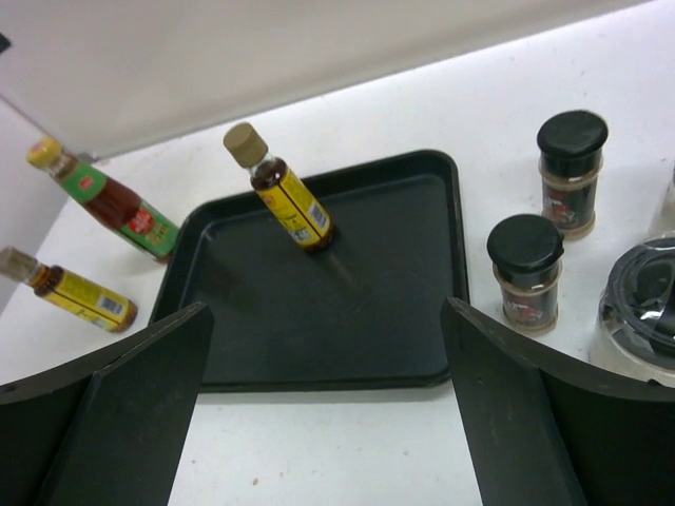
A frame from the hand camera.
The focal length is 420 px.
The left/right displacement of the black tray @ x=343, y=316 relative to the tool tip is one centimetre right.
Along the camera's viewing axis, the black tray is thirty-nine centimetres out.
